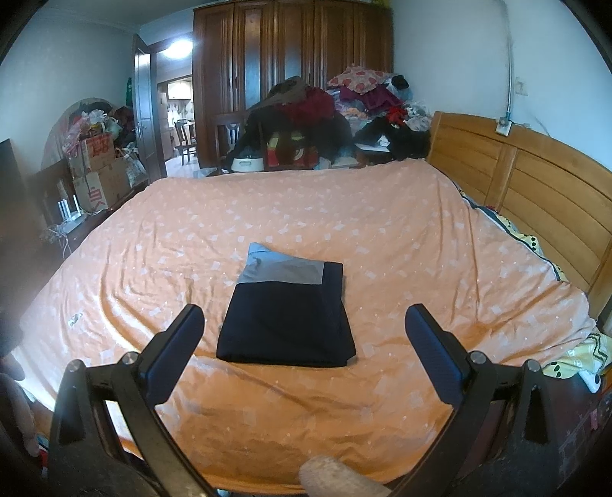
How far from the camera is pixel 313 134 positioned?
1.573 meters

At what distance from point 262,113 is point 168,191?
2.895ft

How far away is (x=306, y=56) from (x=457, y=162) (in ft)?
5.340

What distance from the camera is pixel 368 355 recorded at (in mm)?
417

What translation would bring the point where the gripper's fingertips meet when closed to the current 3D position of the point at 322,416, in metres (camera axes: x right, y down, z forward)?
(0.030, 0.242, 0.180)

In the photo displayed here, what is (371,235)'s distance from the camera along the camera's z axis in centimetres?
77.7

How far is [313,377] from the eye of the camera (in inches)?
14.63

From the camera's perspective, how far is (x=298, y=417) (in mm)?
307

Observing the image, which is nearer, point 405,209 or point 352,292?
point 352,292

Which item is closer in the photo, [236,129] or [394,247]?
[394,247]

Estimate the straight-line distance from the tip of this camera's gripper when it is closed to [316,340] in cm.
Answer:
33.1

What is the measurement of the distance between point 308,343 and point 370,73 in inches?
79.71

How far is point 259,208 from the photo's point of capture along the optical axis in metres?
0.968

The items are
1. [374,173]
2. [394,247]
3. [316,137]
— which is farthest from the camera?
[316,137]

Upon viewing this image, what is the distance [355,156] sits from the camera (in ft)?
5.152

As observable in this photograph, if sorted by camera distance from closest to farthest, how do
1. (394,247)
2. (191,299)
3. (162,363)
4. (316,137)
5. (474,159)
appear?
1. (162,363)
2. (191,299)
3. (394,247)
4. (474,159)
5. (316,137)

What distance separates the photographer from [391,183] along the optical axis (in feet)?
3.573

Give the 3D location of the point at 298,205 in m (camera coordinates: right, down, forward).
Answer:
(-0.018, -0.172, 0.998)

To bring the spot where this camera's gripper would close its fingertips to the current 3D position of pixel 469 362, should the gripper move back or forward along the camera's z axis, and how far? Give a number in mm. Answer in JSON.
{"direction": "back", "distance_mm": 68}

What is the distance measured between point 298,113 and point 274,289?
1.411 metres

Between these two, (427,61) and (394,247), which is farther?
(427,61)

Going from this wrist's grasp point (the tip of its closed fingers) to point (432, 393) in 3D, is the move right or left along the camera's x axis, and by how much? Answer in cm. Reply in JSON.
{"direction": "right", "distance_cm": 23.5}

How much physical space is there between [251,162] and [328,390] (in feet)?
5.423

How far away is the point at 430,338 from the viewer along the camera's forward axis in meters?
0.080

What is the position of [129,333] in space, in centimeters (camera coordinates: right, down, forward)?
(-39.8, 20.1, 40.7)

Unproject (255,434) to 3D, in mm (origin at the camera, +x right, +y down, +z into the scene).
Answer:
(-75, 295, 277)

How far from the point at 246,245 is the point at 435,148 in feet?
4.437
